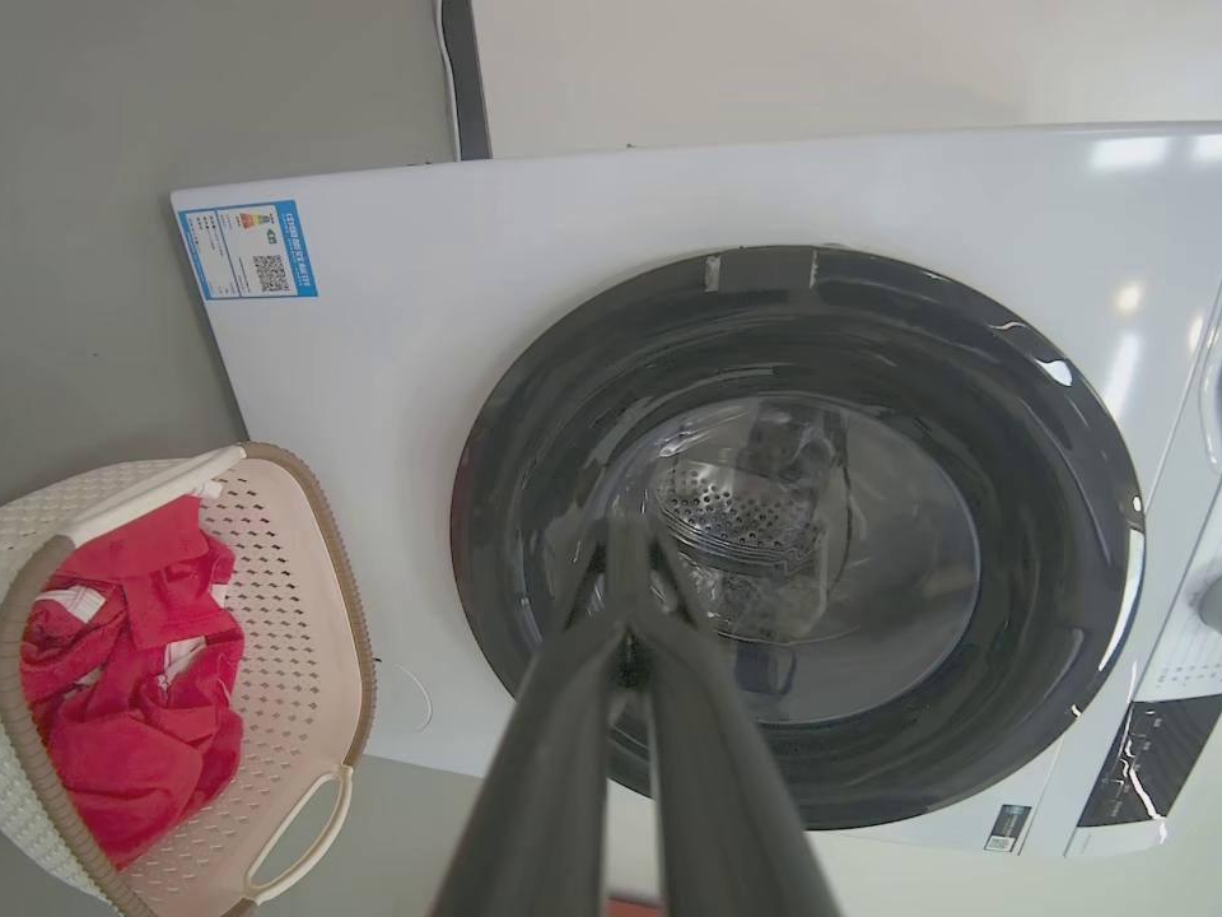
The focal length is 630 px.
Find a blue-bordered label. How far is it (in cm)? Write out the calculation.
Position in the image: (243, 240)
Edges: (242, 205), (252, 297)
Size in the image = sqrt((252 - 242)**2 + (297 - 205)**2) = 93 px
Real size ~ 6.4 cm
Depth = focal length * real size / size in the image = 630 * 6.4 / 93 = 43.4 cm
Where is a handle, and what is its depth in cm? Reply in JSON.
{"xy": [339, 817], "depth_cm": 48.1}
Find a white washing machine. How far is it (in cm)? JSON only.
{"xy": [973, 367], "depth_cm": 36.3}
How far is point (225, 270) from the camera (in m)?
0.46
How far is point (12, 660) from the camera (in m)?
0.27
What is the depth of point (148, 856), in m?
0.42
